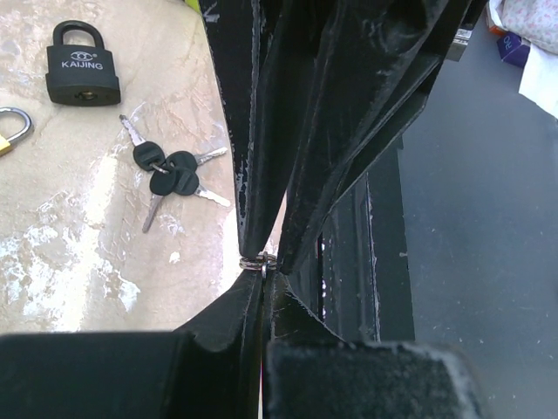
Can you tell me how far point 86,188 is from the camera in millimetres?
293

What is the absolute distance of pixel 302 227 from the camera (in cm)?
9.7

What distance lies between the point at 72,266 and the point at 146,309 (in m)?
0.067

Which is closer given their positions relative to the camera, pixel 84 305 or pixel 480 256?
pixel 84 305

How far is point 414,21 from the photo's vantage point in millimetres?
61

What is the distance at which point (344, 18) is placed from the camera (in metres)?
0.064

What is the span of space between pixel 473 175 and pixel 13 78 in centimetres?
55.7

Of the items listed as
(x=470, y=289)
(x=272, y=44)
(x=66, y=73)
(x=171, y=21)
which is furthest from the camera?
(x=470, y=289)

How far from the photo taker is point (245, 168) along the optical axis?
0.095 meters

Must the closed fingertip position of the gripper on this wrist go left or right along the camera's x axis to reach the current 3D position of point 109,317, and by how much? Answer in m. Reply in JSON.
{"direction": "left", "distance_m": 0.132}

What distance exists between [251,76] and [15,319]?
0.276 meters

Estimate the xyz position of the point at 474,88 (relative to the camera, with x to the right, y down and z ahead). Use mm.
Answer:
(322, -209, 569)

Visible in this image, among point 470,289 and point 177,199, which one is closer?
point 177,199

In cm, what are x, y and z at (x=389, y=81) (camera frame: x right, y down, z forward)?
(2.1, -2.6, 6.8)

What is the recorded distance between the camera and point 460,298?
0.411 metres

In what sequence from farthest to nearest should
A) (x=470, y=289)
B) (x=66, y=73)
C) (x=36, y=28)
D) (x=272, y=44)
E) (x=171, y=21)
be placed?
(x=470, y=289) → (x=171, y=21) → (x=36, y=28) → (x=66, y=73) → (x=272, y=44)

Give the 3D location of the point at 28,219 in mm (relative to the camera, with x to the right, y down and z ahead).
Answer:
(-205, 6, 269)

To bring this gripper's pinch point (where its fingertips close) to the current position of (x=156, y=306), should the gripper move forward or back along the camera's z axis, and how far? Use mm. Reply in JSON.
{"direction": "forward", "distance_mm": 138}

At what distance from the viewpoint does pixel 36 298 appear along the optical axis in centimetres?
25.5

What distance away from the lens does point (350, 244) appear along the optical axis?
37.7 centimetres

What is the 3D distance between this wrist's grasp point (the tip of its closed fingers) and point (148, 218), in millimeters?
195

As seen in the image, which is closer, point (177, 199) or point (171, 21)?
point (177, 199)

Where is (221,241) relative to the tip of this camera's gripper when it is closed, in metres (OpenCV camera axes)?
(-0.053, 0.003, 0.178)

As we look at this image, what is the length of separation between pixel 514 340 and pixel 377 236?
0.756ft

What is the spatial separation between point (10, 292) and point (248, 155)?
262 mm

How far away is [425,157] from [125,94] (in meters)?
0.379

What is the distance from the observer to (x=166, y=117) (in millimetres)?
344
